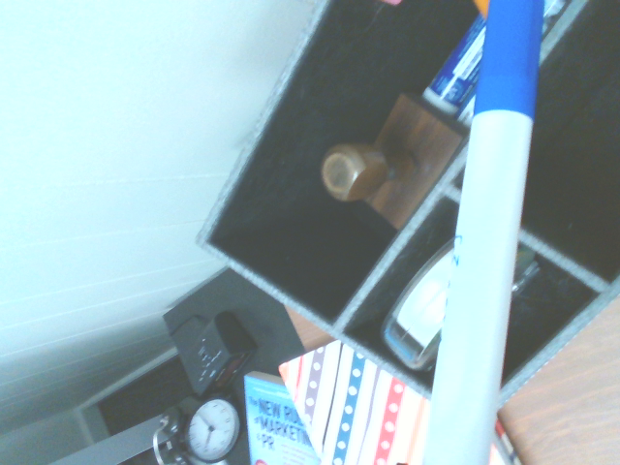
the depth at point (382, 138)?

312mm.

